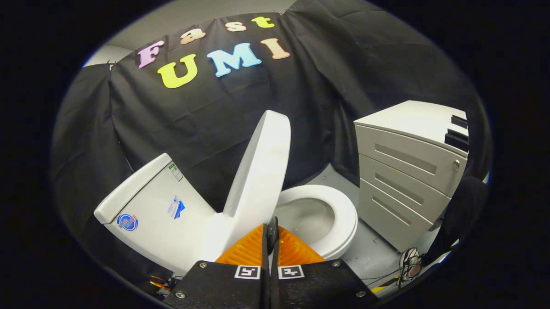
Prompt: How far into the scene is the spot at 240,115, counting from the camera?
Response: Around 40.1 in.

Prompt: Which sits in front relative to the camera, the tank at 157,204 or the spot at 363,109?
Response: The tank at 157,204.

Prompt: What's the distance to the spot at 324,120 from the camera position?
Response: Around 47.7 in.

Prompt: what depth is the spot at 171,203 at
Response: Around 12.8 in.

